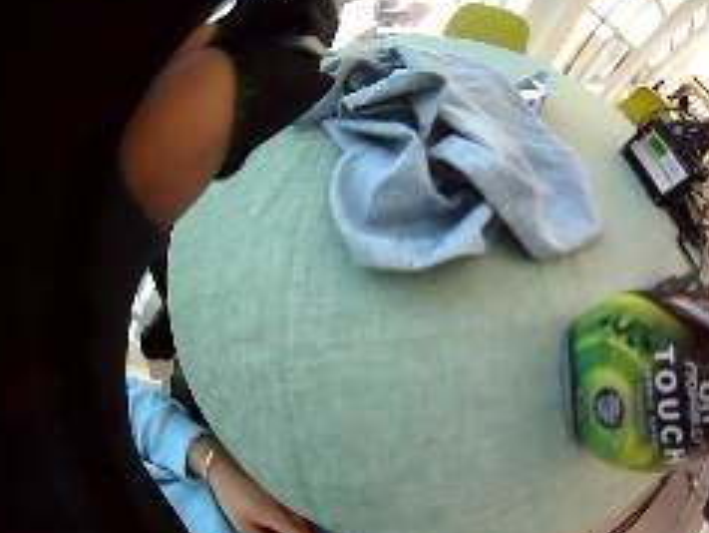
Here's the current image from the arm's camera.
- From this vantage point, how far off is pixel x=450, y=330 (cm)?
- 14.4 cm
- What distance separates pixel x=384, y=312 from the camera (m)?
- 0.156 m
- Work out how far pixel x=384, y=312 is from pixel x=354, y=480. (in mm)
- 111 mm
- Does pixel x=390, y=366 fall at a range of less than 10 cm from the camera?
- no
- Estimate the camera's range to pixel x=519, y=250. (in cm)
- 15.9 cm
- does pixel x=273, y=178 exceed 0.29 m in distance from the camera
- no
